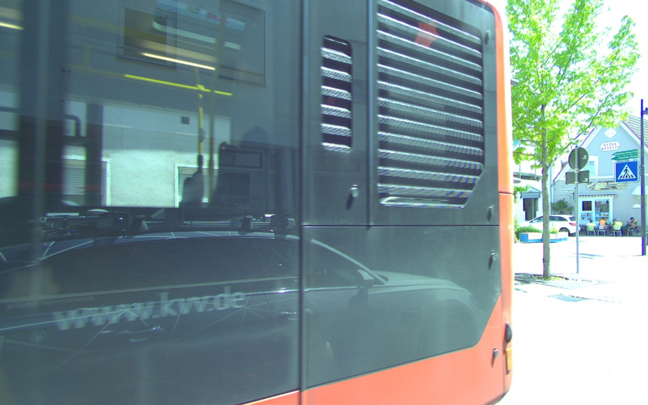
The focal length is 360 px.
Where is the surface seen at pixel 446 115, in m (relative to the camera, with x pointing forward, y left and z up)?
(2.10, -0.72, 0.49)

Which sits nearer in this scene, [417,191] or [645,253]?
[417,191]

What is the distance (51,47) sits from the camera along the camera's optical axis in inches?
45.7

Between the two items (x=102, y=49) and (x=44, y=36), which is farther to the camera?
(x=102, y=49)

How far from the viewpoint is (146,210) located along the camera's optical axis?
1.36 metres

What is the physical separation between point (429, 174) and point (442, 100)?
0.44 metres

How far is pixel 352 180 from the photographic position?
6.05 feet

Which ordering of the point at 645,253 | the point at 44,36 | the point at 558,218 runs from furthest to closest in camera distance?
the point at 558,218 > the point at 645,253 > the point at 44,36

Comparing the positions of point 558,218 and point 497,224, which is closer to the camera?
point 497,224

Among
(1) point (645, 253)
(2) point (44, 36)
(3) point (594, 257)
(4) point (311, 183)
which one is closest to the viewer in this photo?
(2) point (44, 36)

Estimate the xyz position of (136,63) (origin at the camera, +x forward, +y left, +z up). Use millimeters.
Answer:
(1279, 646, 463)

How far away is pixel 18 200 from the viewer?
2.54 meters

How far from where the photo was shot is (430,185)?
2.10 metres

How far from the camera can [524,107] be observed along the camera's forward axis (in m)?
2.37

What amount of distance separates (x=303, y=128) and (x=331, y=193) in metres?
0.68

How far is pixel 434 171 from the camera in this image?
6.70 ft

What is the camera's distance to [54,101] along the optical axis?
44.5 inches

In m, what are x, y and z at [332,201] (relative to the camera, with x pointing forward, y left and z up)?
(1.78, -0.04, 0.00)

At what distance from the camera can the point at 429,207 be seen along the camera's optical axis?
1923mm

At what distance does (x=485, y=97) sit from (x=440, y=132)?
488 millimetres

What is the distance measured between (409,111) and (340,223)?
68 cm

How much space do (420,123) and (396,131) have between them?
0.16 m

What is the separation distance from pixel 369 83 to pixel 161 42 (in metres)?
0.92
